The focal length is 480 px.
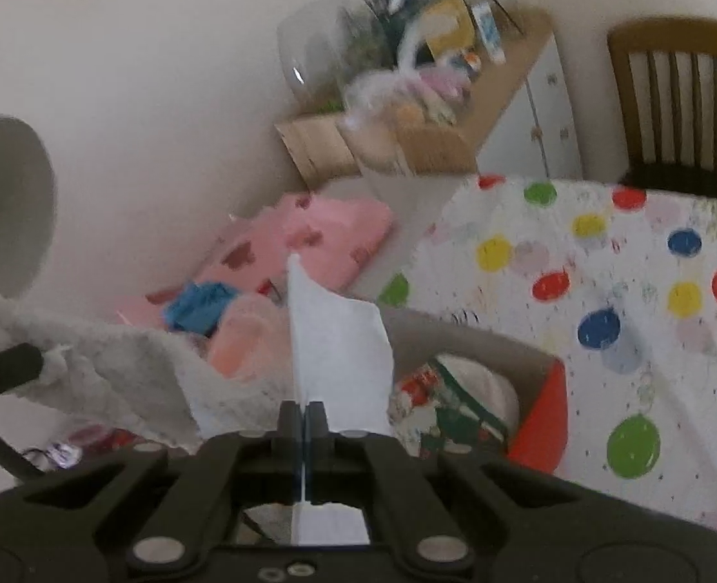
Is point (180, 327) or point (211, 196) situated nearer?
point (180, 327)

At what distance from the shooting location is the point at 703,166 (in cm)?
88.1

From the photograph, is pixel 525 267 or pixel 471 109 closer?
pixel 525 267

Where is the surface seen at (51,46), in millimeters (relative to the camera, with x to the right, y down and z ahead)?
(-390, -328, 474)

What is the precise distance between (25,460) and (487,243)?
0.540m

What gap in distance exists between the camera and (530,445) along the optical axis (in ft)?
0.783

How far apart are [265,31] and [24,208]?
1.978 feet

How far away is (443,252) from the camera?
524 millimetres

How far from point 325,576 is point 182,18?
764 mm

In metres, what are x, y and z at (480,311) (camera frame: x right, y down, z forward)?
(0.116, 0.018, 0.449)

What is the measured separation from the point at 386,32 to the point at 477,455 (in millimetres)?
843

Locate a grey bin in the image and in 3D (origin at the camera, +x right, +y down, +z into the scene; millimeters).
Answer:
(481, 341), at (79, 32, 301)

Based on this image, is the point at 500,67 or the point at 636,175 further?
the point at 636,175

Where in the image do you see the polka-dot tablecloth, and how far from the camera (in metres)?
[668,312], 0.358 metres

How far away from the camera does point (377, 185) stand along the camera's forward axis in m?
0.595

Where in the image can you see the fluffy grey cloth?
(120,370)

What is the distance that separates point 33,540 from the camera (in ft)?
0.168

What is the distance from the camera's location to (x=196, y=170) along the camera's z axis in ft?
2.250

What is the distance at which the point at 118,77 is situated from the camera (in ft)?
1.833

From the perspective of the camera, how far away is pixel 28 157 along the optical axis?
0.265 metres
